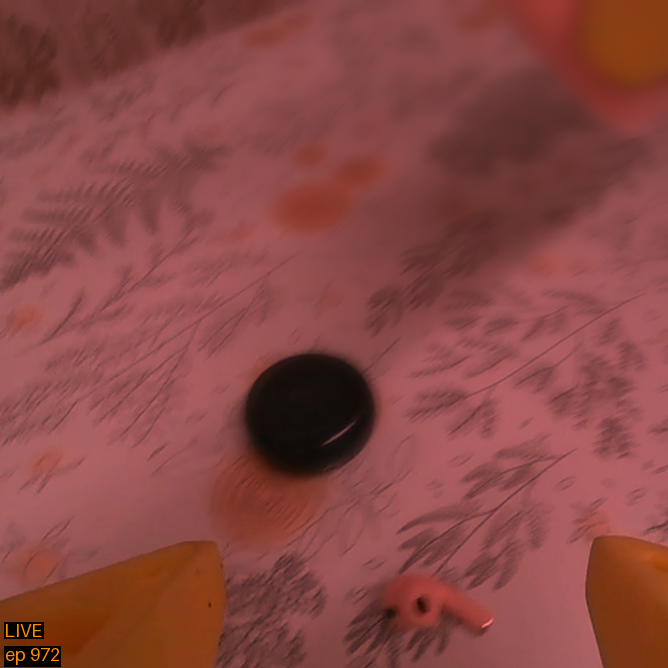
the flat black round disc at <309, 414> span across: 4.6 cm
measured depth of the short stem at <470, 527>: 19.0 cm
